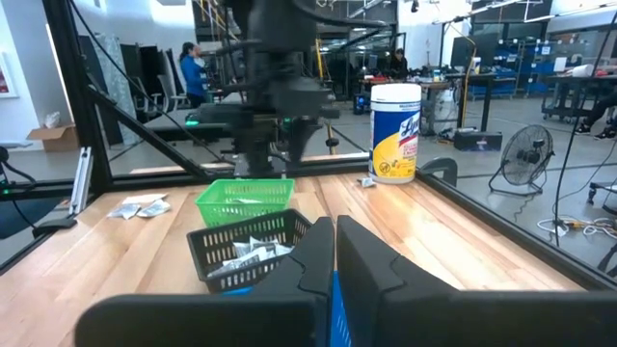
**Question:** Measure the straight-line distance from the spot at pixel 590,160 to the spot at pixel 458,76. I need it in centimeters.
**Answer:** roughly 151.7 centimeters

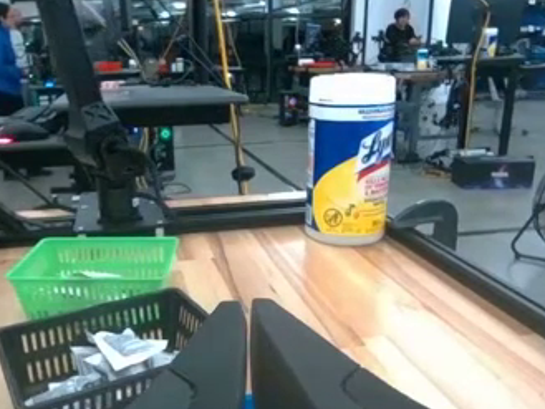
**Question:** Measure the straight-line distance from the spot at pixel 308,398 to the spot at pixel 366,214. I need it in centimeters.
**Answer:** roughly 65.5 centimeters

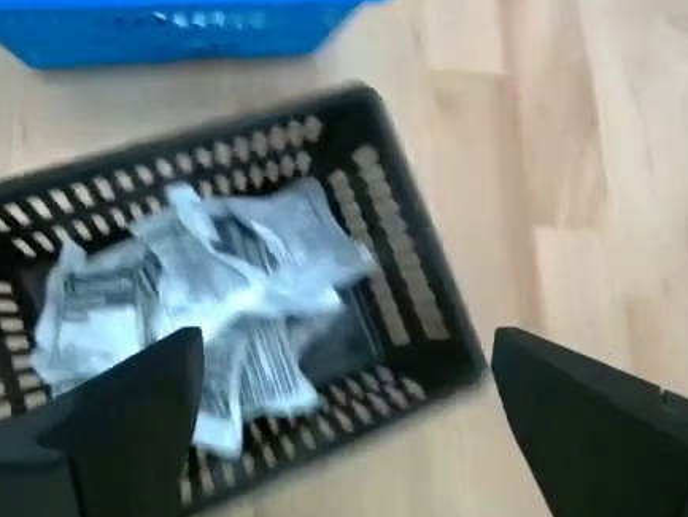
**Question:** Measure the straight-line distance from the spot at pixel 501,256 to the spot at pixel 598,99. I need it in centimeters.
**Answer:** roughly 10.9 centimeters

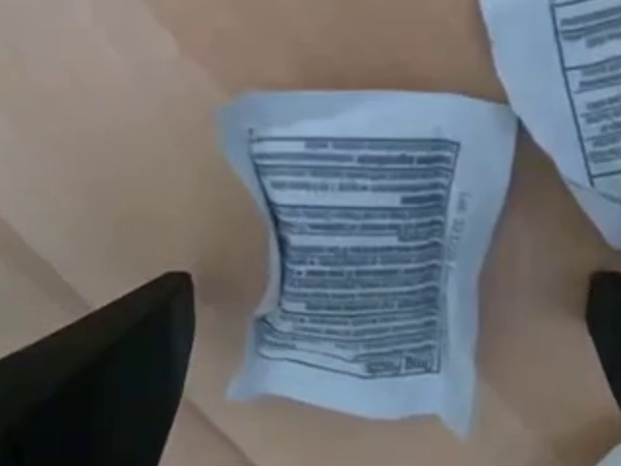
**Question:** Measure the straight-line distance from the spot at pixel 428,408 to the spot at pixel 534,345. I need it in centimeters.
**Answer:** roughly 2.3 centimeters

